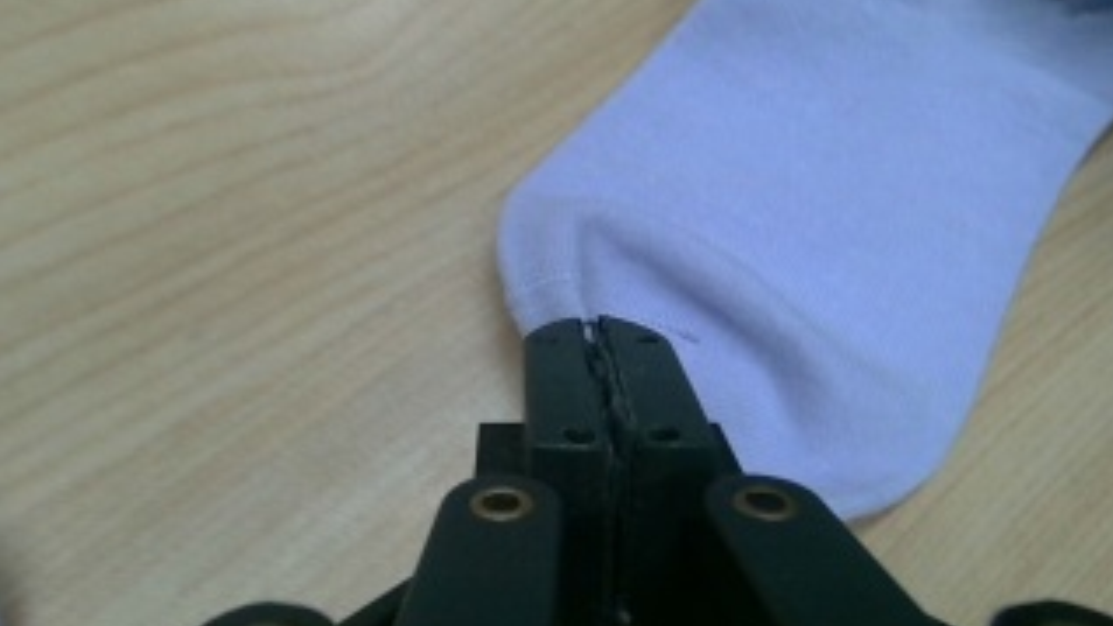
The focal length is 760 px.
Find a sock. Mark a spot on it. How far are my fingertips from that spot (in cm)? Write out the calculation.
Where the fingertips would meet: at (580, 383), depth ≈ 11.2 cm
Sock: at (785, 208), depth ≈ 12.7 cm
Forward = object depth − fingertip depth = 12.7 − 11.2 = 1.5 cm
Right of the fingertips ≈ 3.6 cm
Down from the fingertips ≈ -2.8 cm
Straight-line distance = √(forward² + right² + down²) = √(1.5² + 3.6² + (-2.8)²) = 4.8 cm
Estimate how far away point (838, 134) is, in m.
0.14
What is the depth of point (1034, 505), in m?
0.12
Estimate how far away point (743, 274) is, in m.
0.11
